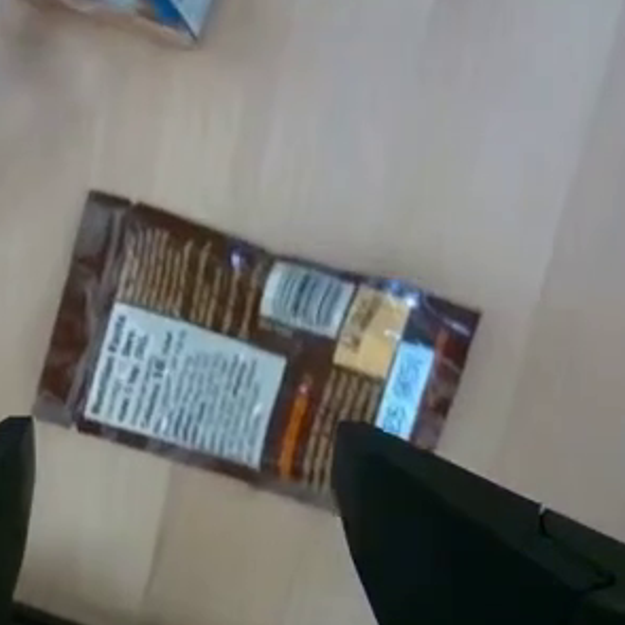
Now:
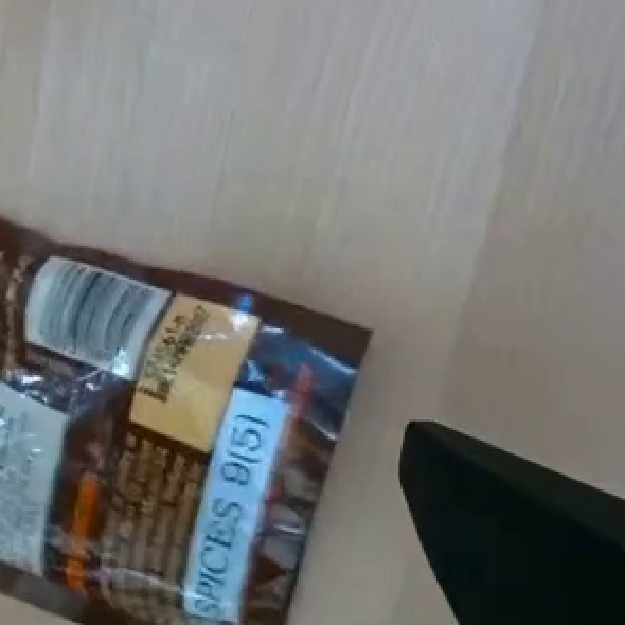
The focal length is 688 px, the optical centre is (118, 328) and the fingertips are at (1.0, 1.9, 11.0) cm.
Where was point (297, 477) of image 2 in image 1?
[438, 394]
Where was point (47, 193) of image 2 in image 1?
[264, 224]
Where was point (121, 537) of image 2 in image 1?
[323, 432]
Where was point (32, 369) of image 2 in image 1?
[262, 332]
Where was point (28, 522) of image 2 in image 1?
[254, 426]
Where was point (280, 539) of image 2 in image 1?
[426, 429]
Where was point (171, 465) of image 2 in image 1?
[360, 387]
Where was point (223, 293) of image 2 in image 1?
[389, 288]
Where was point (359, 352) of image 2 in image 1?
[474, 324]
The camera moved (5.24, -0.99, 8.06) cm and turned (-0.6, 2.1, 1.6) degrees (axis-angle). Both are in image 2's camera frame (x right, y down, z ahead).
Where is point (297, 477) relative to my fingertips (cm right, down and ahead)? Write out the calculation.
Same point in image 1: (438, 394)
Lens distortion: small
With the camera's turn undone = (438, 394) rotated by (0.6, -2.1, -1.6) degrees = (409, 377)
Parallax in x = 409 − 297 = 112 px
Pixels from centre = 409 − 118 = 291 px
Depth = (focal length × move right − pixels from centre × move ahead) ÷ parallax = (688 × 5.24 − 291 × 8.06) ÷ 112 = (3605.12 − 2345.46) ÷ 112 = 1259.66 ÷ 112 = 11.2 cm
Right of the camera = (x − centre x) × depth ÷ focal length = (297 − 118) × 11.2 ÷ 688 = 2.9 cm
Down from the camera = (y − centre y) × depth ÷ focal length = (477 − 328) × 11.2 ÷ 688 = 2.4 cm
From the fingertips = (right, down, depth) − fingertips = (2.9, 2.4, 11.2) − (1.0, 1.9, 11.0) = (1.9, 0.5, 0.2) cm
Is that point where the fingertips would close? yes
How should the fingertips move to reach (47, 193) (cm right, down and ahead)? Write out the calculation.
Same point in image 1: (264, 224)
Lens distortion: small
With the camera's turn undone = (264, 224) rotated by (0.6, -2.1, -1.6) degrees = (235, 214)
Parallax in x = 235 − 47 = 188 px
Pixels from centre = 235 − 118 = 117 px
Depth = (focal length × move right − pixels from centre × move ahead) ÷ parallax = (688 × 5.24 − 117 × 8.06) ÷ 188 = (3605.12 − 943.02) ÷ 188 = 2662.1 ÷ 188 = 14.2 cm
Right of the camera = (x − centre x) × depth ÷ focal length = (47 − 118) × 14.2 ÷ 688 = -1.5 cm
Down from the camera = (y − centre y) × depth ÷ focal length = (193 − 328) × 14.2 ÷ 688 = -2.8 cm
From the fingertips = (right, down, depth) − fingertips = (-1.5, -2.8, 14.2) − (1.0, 1.9, 11.0) = (-2.5, -4.7, 3.2) cm
Is that point where the fingertips would close? no
